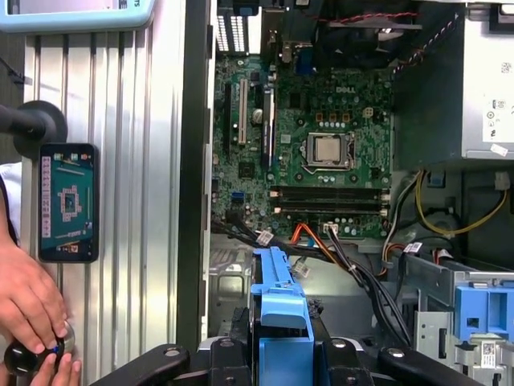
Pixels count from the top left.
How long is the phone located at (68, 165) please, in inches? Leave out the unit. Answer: 6.5
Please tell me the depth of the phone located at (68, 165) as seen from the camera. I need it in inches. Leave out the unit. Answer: 17.1
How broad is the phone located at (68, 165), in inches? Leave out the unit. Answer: 3.2
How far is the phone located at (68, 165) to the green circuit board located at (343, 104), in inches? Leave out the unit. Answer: 15.2
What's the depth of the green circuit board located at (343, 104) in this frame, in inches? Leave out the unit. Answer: 17.1
